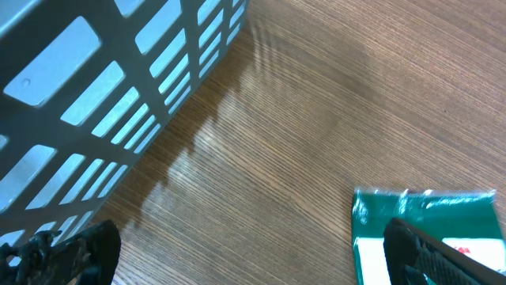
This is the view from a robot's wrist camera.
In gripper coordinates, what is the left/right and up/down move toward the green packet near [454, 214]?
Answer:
right by 190 mm and down by 94 mm
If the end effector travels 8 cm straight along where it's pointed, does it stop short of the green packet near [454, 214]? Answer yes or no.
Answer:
yes
